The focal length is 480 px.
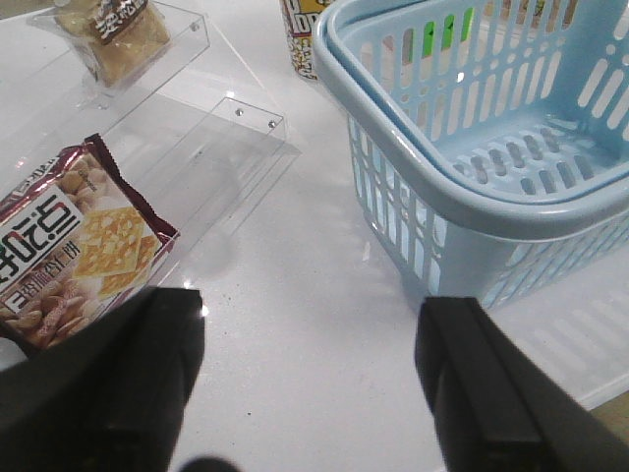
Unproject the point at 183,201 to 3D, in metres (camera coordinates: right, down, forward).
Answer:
(-0.134, -0.013, 0.489)

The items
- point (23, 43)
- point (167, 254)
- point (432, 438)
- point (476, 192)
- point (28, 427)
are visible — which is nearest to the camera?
point (28, 427)

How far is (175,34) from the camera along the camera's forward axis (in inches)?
17.97

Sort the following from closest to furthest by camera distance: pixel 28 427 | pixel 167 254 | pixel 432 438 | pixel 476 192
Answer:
pixel 28 427 → pixel 476 192 → pixel 432 438 → pixel 167 254

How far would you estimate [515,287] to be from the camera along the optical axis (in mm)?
364

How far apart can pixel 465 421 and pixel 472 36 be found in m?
0.394

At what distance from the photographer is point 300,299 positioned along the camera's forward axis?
1.350 ft

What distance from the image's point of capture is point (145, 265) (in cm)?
41.6

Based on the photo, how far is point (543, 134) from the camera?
0.506 metres

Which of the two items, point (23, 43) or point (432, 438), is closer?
point (432, 438)

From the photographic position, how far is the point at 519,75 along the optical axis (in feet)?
1.582

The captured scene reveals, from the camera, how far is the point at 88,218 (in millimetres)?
362

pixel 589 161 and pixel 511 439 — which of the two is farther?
pixel 589 161

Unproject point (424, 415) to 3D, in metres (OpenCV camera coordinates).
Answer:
(0.078, 0.144, 0.347)

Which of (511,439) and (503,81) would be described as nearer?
(511,439)

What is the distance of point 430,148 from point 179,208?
0.305 m

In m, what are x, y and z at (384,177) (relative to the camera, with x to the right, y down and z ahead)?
(0.051, -0.027, 0.351)

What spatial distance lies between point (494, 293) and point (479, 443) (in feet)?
0.975

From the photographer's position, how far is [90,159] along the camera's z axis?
0.359m

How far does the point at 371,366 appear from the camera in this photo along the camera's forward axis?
37.2 centimetres

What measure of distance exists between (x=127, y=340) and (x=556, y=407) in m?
0.074

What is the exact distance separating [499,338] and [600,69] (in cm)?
46.8

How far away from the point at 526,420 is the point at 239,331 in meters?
0.344
